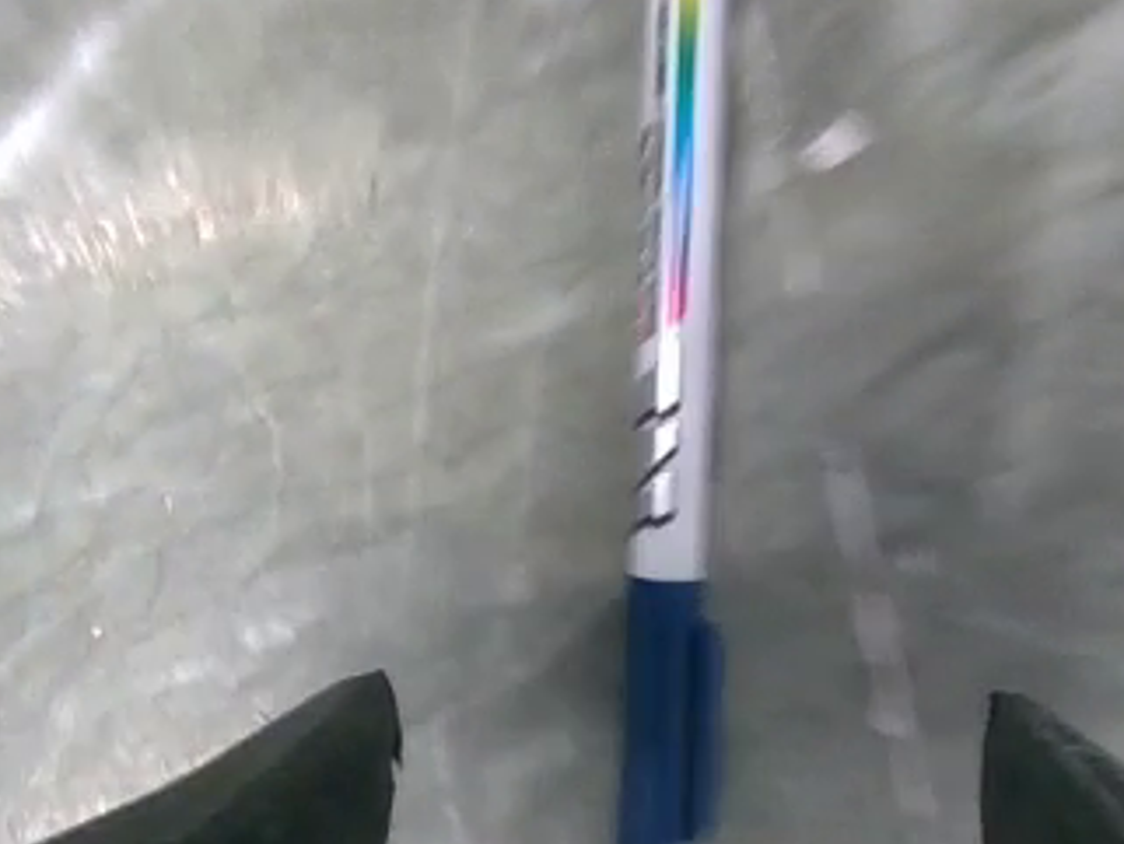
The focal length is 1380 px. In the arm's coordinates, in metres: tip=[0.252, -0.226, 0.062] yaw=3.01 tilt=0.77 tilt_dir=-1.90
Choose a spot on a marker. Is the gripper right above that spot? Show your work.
Marker: at (667, 803)
Going straight down, the gripper lands at: (642, 630)
Gap right in the image ≈ 0.004 m
Gap up in the image ≈ -0.027 m
Image right, in the arm's axes = (cos(yaw), sin(yaw)) = (cos(3.01), sin(3.01)) = (-0.991, 0.131)
Image up, in the arm's axes = (-sin(yaw), cos(yaw)) = (-0.131, -0.991)
Move = gap right × image right + gap up × image up = 0.004 × (-0.991, 0.131) + (-0.027) × (-0.131, -0.991) = (0.000, 0.027) m
Target = tip + move = (0.252, -0.226) + (0.000, 0.027) = (0.252, -0.199) m
Distance to move = √(0.000² + 0.027²) = 0.027 m
Lined up (within 0.02 m)? 0.027 ≥ 0.02, so no
